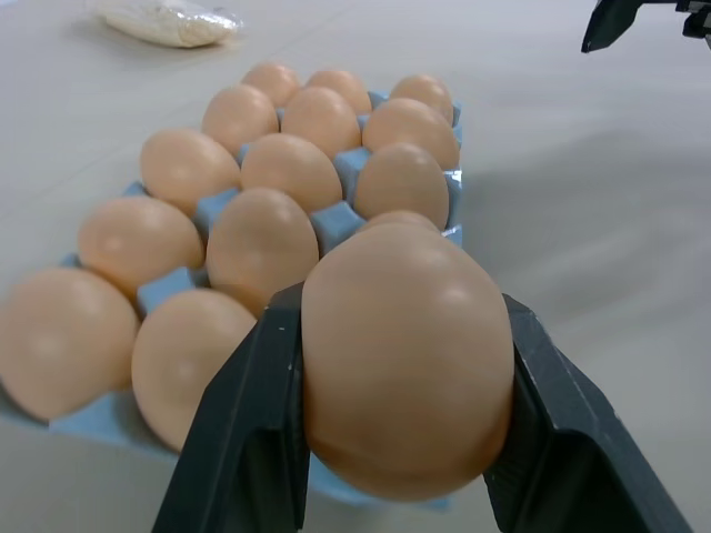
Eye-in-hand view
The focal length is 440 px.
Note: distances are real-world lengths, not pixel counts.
Let me check the distance from point 99,356 to point 302,132.
It comes to 13.3 centimetres.
Need the farther of point 302,132 and point 204,293 from the camera.
Point 302,132, by depth.
Depth-wise, point 133,374 or point 179,221: which comes first?
Point 133,374 is in front.
Tell me which of point 407,154 and point 51,271 sits nearer to the lens.
The nearer one is point 51,271.
Can you tell how far point 99,356 is from the camera?
Depth: 12.0 centimetres.
